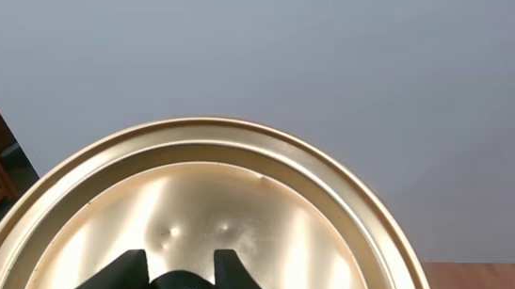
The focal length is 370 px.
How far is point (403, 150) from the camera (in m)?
0.450
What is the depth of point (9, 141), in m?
2.426
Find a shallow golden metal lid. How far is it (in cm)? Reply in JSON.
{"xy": [187, 187], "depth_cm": 16.7}
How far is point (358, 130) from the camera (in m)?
0.446
